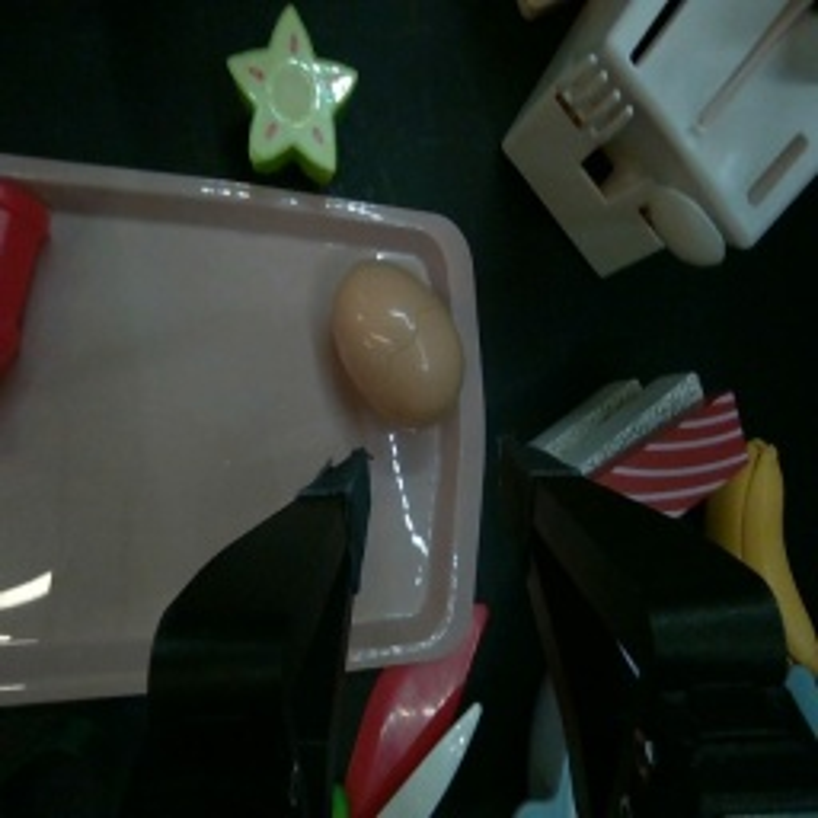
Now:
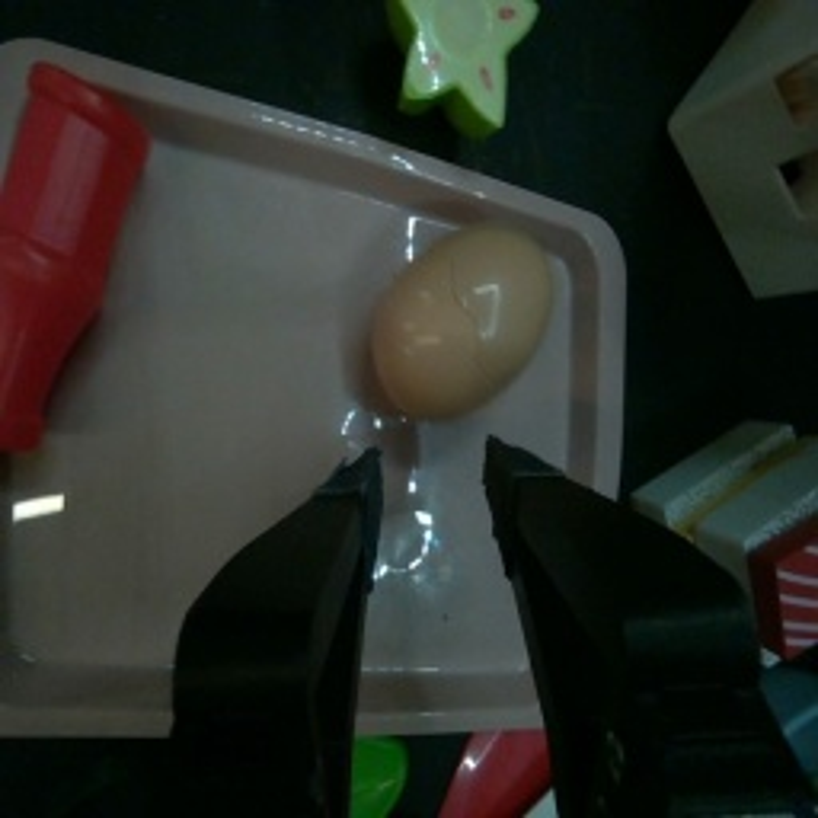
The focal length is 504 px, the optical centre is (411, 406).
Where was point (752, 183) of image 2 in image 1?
[568, 181]
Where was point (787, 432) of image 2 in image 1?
[634, 385]
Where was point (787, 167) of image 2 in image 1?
[592, 165]
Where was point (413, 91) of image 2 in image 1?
[257, 154]
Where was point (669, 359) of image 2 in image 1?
[526, 339]
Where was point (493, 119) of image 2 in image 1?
[328, 166]
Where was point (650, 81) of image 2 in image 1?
[486, 112]
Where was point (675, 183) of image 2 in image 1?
[518, 192]
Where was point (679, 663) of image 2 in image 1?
on the gripper
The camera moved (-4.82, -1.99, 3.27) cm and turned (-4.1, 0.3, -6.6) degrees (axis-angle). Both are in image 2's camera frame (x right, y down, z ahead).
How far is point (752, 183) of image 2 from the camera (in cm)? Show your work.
Same point in image 1: (568, 181)
Lens distortion: small, but non-square pixels can throw off triangulation
Estimated depth ≈ 18.3 cm
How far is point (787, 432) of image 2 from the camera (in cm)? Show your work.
Same point in image 1: (634, 385)
Lens distortion: small
Corrected for the turn = (634, 385) rotated by (4.1, -0.3, 6.6) degrees = (635, 375)
Parallax in x = 635 - 787 = -152 px
Pixels from centre = 635 - 411 = 224 px
Depth = (focal length · move right - pixels from centre · move ahead) / parallax = (504 · (-4.82) - 224 · 3.27) / (-152) = (-2429.28 - 732.48) / (-152) = -3161.76 / (-152) = 20.8 cm
